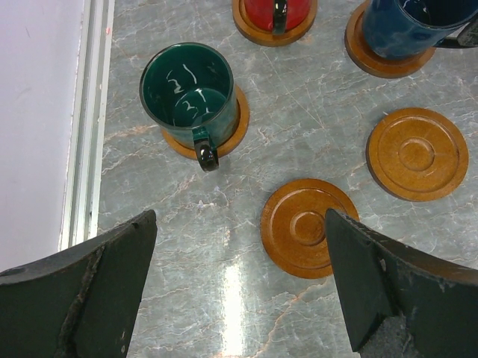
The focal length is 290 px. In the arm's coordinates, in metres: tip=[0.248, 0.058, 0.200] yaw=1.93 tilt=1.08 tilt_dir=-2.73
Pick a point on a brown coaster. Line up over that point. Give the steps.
Brown coaster: pixel (293, 224)
Going straight down, the gripper lands at: (256, 232)
Error right in the picture ≈ 0.041 m
Error up in the picture ≈ 0.008 m
Picture right, in the arm's axes = (cos(yaw), sin(yaw)) = (cos(1.93), sin(1.93)) = (-0.352, 0.936)
Picture up, in the arm's axes = (-sin(yaw), cos(yaw)) = (-0.936, -0.352)
Move = error right × picture right + error up × picture up = 0.041 × (-0.352, 0.936) + 0.008 × (-0.936, -0.352) = (-0.022, 0.036) m
New position = tip + move = (0.248, 0.058) + (-0.022, 0.036) = (0.226, 0.094) m
Length of the move = √((-0.022)² + 0.036²) = 0.042 m
Lined up before the move (within 0.02 m)? 0.042 ≥ 0.02, so no
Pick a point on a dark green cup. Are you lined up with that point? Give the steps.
Dark green cup: pixel (187, 85)
Going straight down, the gripper lands at: (256, 232)
Error right in the picture ≈ -0.075 m
Error up in the picture ≈ 0.164 m
Picture right, in the arm's axes = (cos(yaw), sin(yaw)) = (cos(1.93), sin(1.93)) = (-0.352, 0.936)
Picture up, in the arm's axes = (-sin(yaw), cos(yaw)) = (-0.936, -0.352)
Move = error right × picture right + error up × picture up = -0.075 × (-0.352, 0.936) + 0.164 × (-0.936, -0.352) = (-0.127, -0.128) m
New position = tip + move = (0.248, 0.058) + (-0.127, -0.128) = (0.121, -0.070) m
Length of the move = √((-0.127)² + (-0.128)²) = 0.180 m
Lined up (within 0.02 m)? 0.180 ≥ 0.02, so no
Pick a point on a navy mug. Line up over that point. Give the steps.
Navy mug: pixel (399, 27)
Going straight down, the gripper lands at: (256, 232)
Error right in the picture ≈ 0.144 m
Error up in the picture ≈ 0.190 m
Picture right, in the arm's axes = (cos(yaw), sin(yaw)) = (cos(1.93), sin(1.93)) = (-0.352, 0.936)
Picture up, in the arm's axes = (-sin(yaw), cos(yaw)) = (-0.936, -0.352)
Move = error right × picture right + error up × picture up = 0.144 × (-0.352, 0.936) + 0.190 × (-0.936, -0.352) = (-0.229, 0.068) m
New position = tip + move = (0.248, 0.058) + (-0.229, 0.068) = (0.019, 0.126) m
Length of the move = √((-0.229)² + 0.068²) = 0.239 m
Lined up before the move (within 0.02 m)? 0.239 ≥ 0.02, so no
